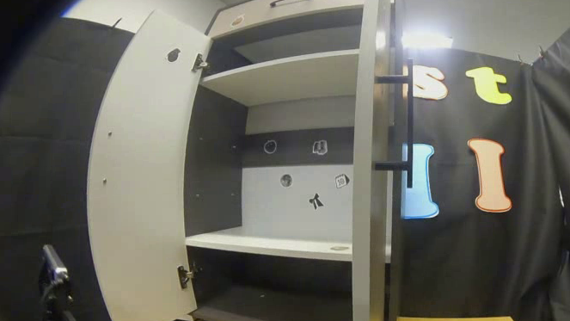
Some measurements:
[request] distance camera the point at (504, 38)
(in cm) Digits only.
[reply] 98.6
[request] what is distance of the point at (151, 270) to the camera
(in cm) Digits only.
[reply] 51.1
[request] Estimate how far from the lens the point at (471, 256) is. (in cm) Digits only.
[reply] 68.7
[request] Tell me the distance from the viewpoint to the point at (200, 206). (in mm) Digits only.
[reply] 713
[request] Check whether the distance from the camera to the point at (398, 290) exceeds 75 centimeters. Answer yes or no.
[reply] no
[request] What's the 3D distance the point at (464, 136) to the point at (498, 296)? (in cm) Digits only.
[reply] 68.0
